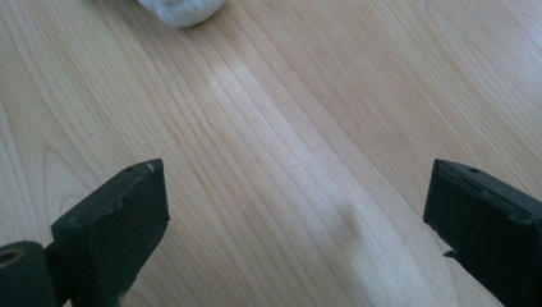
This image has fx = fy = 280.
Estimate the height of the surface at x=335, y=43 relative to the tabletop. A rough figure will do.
0 centimeters
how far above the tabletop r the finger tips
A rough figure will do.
3 centimeters
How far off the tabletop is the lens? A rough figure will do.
14 centimeters
